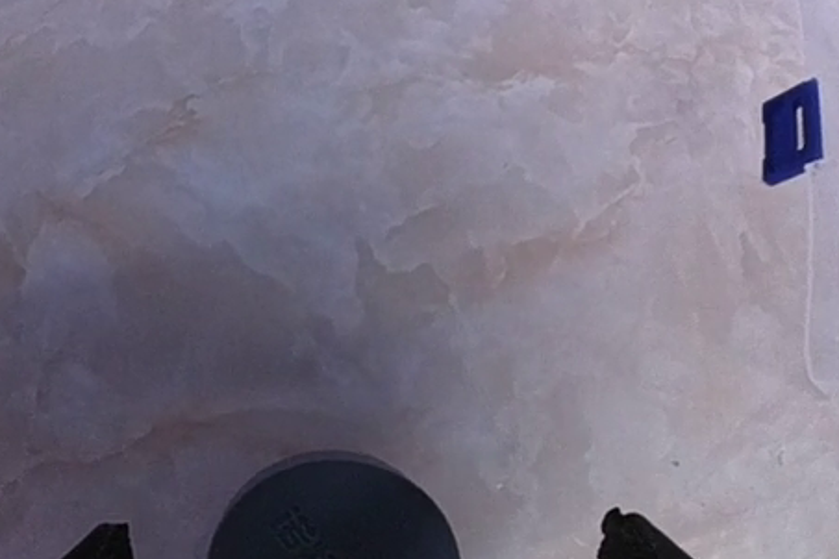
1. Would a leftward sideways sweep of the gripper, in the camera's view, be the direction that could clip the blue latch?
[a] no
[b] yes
[a] no
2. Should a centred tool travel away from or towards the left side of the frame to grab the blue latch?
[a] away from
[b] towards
[a] away from
